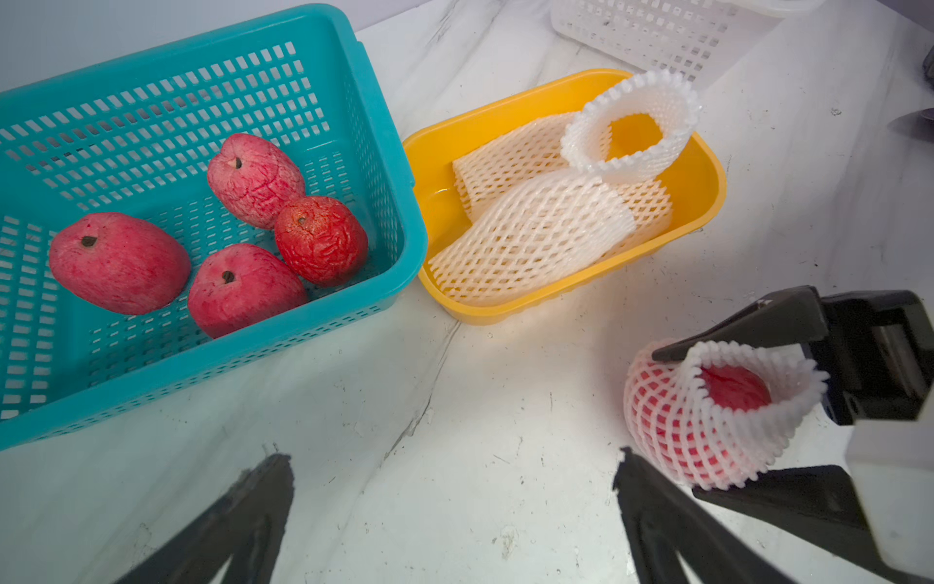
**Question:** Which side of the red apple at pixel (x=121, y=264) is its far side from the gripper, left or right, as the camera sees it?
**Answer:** left

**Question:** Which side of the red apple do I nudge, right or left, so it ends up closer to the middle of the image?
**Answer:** left

